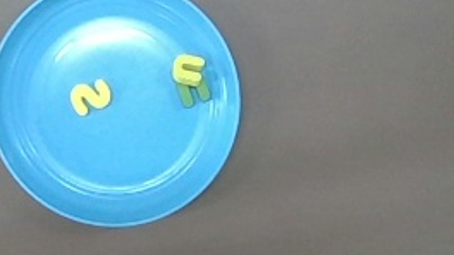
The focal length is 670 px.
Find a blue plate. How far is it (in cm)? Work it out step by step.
Location: (126, 164)
Edge pixels: (25, 12), (202, 190)
Apparent size = √((202 - 25)² + (190 - 12)²) = 251 px
Real size ≈ 19.7 cm
Distance from the camera = focal length × real size / apparent size = 670 × 19.7 / 251 = 52.6 cm
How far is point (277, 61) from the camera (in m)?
0.548
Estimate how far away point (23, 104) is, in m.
0.534
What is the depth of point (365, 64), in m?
0.550
